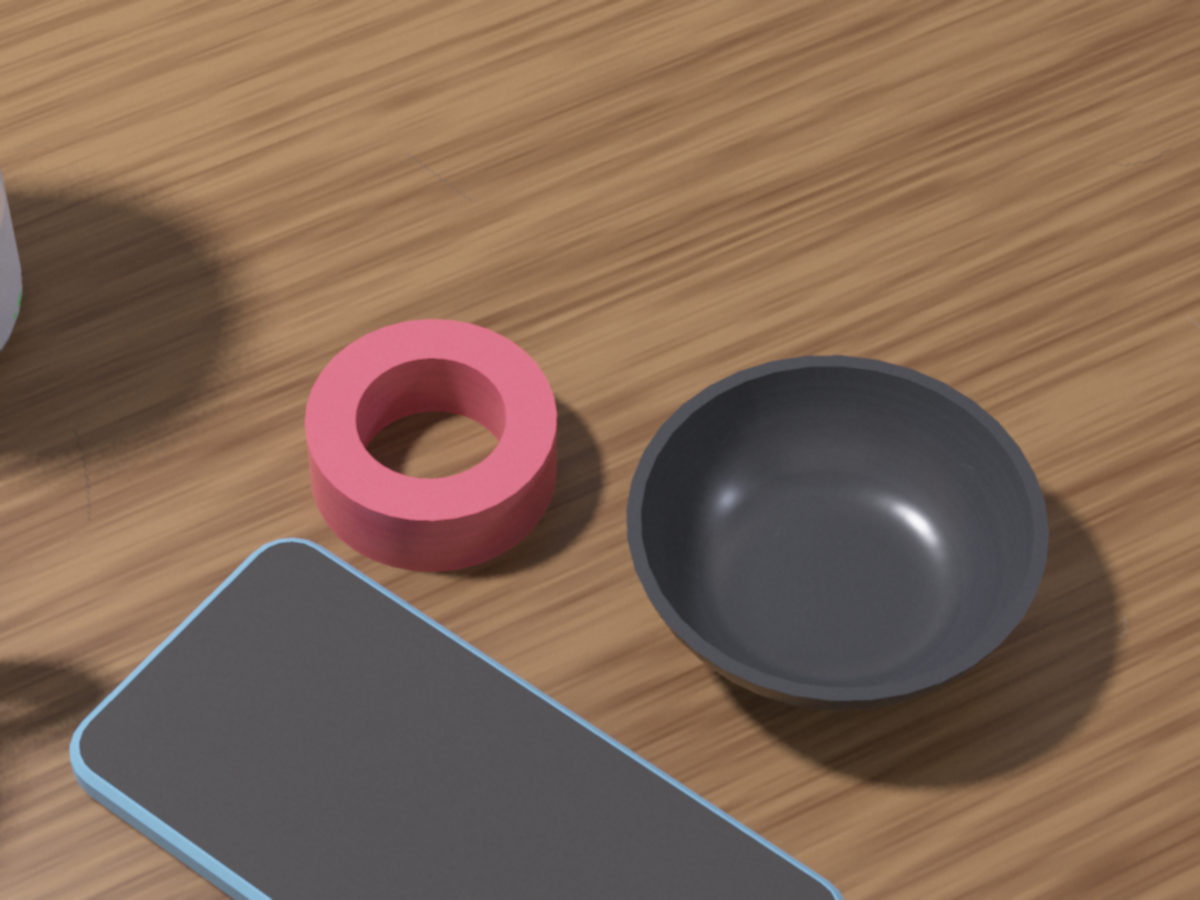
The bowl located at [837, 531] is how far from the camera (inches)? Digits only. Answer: 29.0
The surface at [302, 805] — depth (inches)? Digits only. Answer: 27.2
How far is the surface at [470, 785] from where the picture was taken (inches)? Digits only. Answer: 27.3
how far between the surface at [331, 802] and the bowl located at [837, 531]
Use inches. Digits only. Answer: 4.9
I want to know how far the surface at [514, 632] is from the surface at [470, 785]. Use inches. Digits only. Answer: 1.7
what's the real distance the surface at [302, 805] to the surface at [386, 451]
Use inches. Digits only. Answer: 3.7
